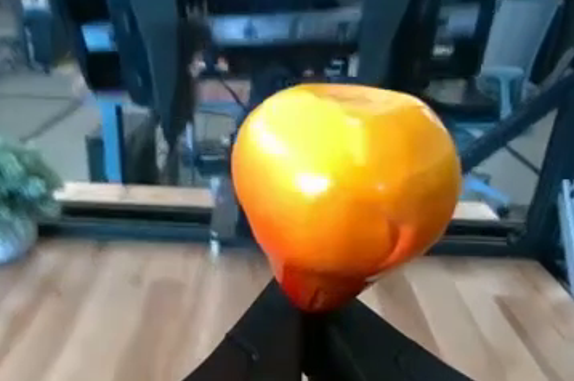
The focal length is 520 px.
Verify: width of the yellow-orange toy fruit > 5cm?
Nope.
